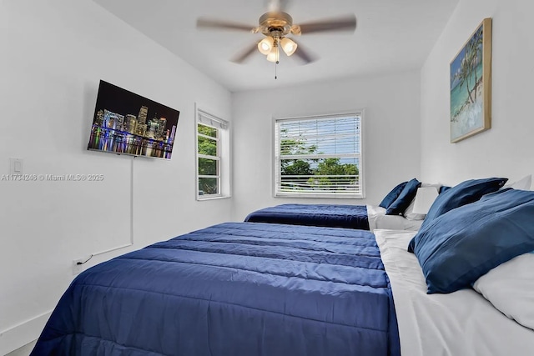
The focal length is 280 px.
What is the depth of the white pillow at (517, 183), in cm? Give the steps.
Endpoints: (502, 188), (531, 177)
Real size ~ 15.4 cm
Size in pixels = sqrt((531 - 502)**2 + (188 - 177)**2) = 31 px
Depth = focal length * real size / size in pixels = 280 * 15.4 / 31 = 139.1 cm
